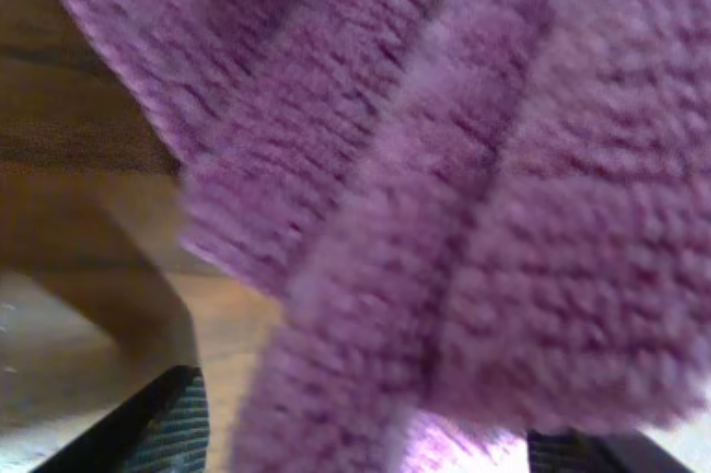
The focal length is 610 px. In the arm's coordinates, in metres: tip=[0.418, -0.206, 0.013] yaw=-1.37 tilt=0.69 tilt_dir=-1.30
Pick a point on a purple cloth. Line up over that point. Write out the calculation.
Purple cloth: at (483, 60)
Where the gripper would land: (283, 331)
Offset right in the image ≈ 0.010 m
Offset up in the image ≈ 0.054 m
Image right, in the arm's axes = (cos(yaw), sin(yaw)) = (cos(-1.37), sin(-1.37)) = (0.199, -0.980)
Image up, in the arm's axes = (-sin(yaw), cos(yaw)) = (0.980, 0.199)
Move = offset right · image right + offset up · image up = 0.010 · (0.199, -0.980) + 0.054 · (0.980, 0.199) = (0.055, 0.001) m
Goal = tip + move = (0.418, -0.206) + (0.055, 0.001) = (0.473, -0.205) m
Distance to move = √(0.055² + 0.001²) = 0.055 m
Lined up to begin with (within 0.02 m)? 0.055 ≥ 0.02, so no
